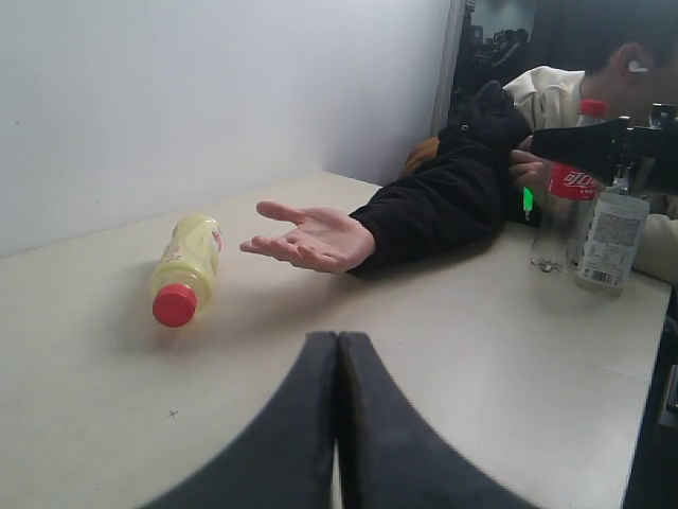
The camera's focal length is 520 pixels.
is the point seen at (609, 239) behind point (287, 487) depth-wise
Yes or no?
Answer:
yes
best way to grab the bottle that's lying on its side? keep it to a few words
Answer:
grip across its middle, jaws either side
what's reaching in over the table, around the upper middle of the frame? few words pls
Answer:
an open hand, palm up
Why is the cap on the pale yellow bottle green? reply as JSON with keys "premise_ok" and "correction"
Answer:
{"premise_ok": false, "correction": "the cap on the pale yellow bottle is red, not green"}
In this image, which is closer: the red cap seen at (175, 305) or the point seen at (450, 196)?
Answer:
red cap
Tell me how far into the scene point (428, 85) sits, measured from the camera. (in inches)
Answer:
57.1
